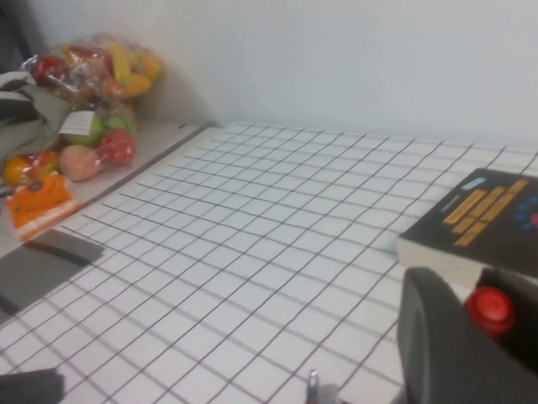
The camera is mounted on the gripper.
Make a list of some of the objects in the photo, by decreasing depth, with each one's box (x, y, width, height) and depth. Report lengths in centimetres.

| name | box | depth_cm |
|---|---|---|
| orange fruit | [140, 51, 24, 30] | 121.8 |
| red apple | [32, 56, 34, 30] | 116.2 |
| bag of plastic fruit | [23, 33, 142, 76] | 114.5 |
| green apple | [107, 115, 29, 20] | 111.4 |
| gray cloth | [0, 85, 71, 80] | 108.3 |
| bag of plastic fruit | [60, 103, 77, 79] | 107.5 |
| green apple | [64, 115, 42, 32] | 106.9 |
| red apple | [98, 129, 38, 37] | 106.6 |
| orange fruit | [3, 156, 28, 32] | 105.0 |
| orange plastic package | [5, 173, 76, 68] | 88.6 |

